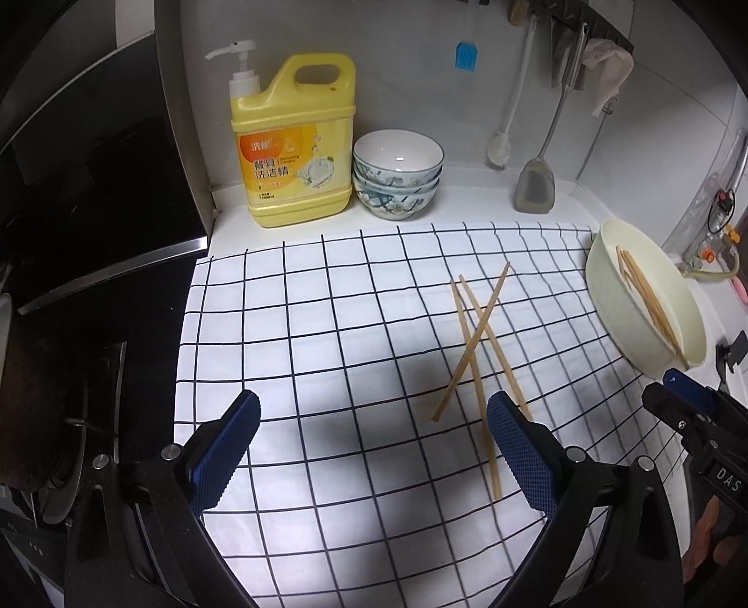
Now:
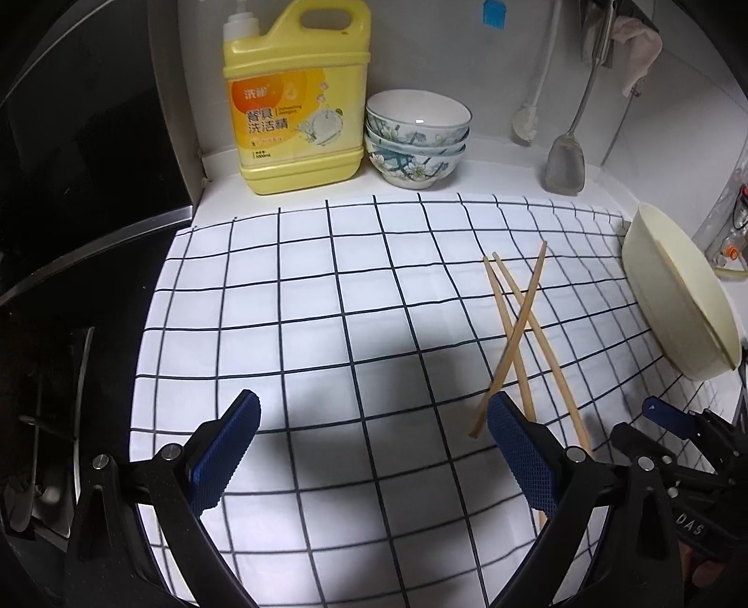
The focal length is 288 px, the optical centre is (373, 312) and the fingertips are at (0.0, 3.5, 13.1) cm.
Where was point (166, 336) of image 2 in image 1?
[199, 349]
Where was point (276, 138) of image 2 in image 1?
[278, 182]
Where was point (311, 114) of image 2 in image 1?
[307, 163]
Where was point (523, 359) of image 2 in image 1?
[478, 363]
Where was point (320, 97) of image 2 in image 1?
[314, 148]
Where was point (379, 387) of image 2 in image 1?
[364, 384]
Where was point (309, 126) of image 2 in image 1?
[305, 172]
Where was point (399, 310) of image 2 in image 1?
[380, 326]
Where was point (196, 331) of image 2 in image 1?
[223, 345]
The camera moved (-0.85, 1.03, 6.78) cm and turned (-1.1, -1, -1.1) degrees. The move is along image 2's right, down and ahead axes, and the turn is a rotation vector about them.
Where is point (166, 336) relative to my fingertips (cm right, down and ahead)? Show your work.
In image 1: (199, 349)
Lens distortion: too large to triangulate
Depth by eye ≈ 17.6 cm
Right of the camera ≈ -15.7 cm
Down from the camera ≈ 1.8 cm
Offset = (right, down, depth) − fingertips = (-15.7, 1.8, 17.6) − (0.0, 3.5, 13.1) = (-15.7, -1.7, 4.5) cm
Would the fingertips close on that exact spot? no
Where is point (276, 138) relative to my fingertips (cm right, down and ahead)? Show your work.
In image 1: (278, 182)
Lens distortion: too large to triangulate
Depth by eye ≈ 23.2 cm
Right of the camera ≈ -9.6 cm
Down from the camera ≈ -17.1 cm
Offset = (right, down, depth) − fingertips = (-9.6, -17.1, 23.2) − (0.0, 3.5, 13.1) = (-9.6, -20.6, 10.1) cm
Would the fingertips close on that exact spot? no
